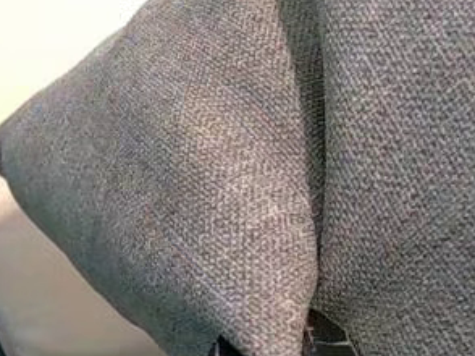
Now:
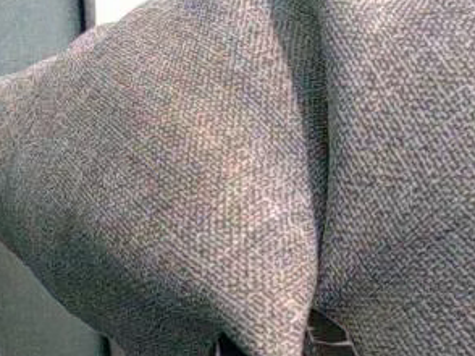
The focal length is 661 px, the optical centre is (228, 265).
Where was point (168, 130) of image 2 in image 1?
moved
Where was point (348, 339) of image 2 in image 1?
moved
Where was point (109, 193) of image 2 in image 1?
moved
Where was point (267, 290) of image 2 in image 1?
moved
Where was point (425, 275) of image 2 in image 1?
moved
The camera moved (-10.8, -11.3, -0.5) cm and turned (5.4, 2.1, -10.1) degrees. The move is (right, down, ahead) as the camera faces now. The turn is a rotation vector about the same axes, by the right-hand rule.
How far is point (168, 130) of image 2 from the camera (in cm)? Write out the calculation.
Same point in image 1: it moved, so can't triangulate
Depth ~ 11.0 cm
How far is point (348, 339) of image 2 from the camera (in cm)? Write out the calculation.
Same point in image 1: it moved, so can't triangulate
Depth ~ 9.5 cm
